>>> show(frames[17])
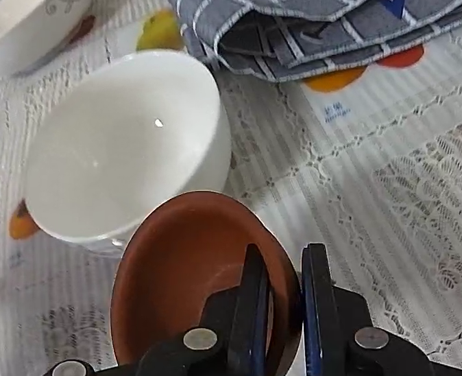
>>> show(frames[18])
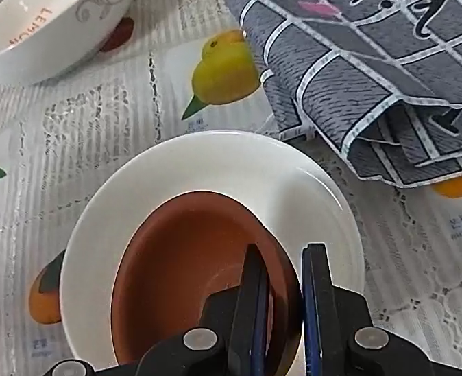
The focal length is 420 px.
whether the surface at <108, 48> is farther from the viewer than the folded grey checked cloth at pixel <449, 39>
yes
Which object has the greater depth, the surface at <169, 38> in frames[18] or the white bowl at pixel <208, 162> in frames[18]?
the surface at <169, 38> in frames[18]
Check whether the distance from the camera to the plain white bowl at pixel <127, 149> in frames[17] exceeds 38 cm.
no
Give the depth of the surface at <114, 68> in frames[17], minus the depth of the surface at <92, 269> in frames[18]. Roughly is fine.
7 cm
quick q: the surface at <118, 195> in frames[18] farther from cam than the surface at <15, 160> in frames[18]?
no
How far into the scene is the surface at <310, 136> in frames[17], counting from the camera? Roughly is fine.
24 cm
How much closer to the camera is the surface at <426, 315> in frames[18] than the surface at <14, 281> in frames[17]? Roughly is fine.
10 cm
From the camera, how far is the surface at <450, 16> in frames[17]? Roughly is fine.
24 cm
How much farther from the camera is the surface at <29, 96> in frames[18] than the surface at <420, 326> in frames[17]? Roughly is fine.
20 cm
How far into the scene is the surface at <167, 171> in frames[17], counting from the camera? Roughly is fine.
27 cm
